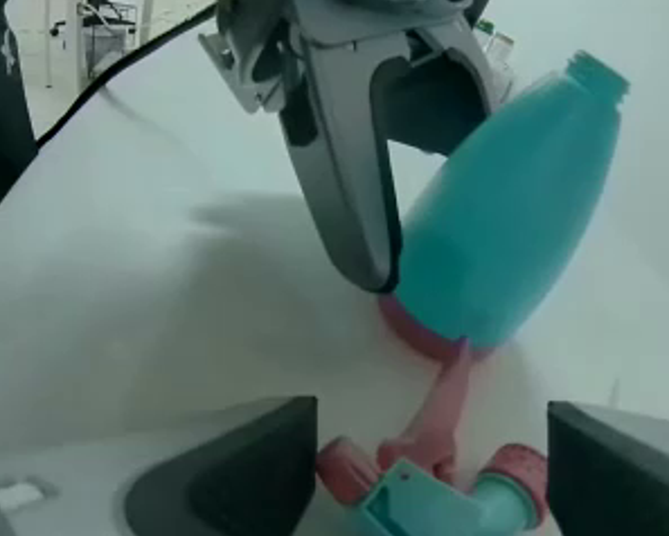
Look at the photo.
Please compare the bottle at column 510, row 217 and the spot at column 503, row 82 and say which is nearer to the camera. the bottle at column 510, row 217
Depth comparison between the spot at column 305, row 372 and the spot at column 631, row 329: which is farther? the spot at column 631, row 329
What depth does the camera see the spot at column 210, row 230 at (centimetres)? 16.9 centimeters
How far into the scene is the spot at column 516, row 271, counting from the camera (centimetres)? 11.6 centimeters
